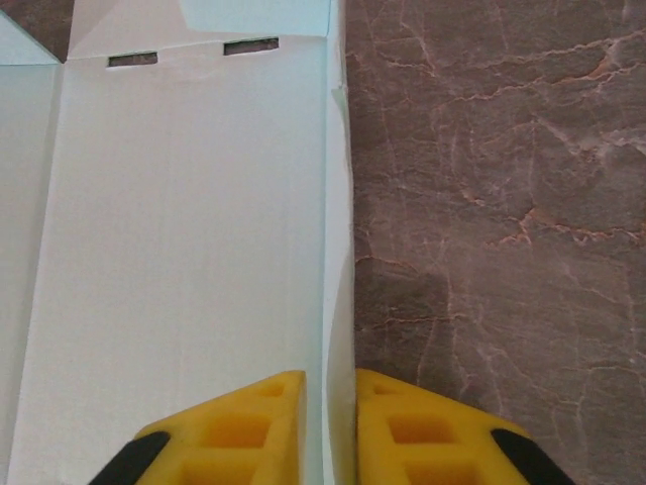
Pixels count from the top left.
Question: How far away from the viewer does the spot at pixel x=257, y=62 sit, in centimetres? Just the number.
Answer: 13.2

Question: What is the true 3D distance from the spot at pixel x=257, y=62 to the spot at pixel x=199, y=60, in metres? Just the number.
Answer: 0.021

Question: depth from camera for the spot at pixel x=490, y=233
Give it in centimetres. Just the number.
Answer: 11.1

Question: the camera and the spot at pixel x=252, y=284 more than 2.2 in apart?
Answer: Yes.

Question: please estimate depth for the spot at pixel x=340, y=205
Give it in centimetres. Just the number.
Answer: 11.7

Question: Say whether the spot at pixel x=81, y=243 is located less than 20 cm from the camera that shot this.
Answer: Yes.

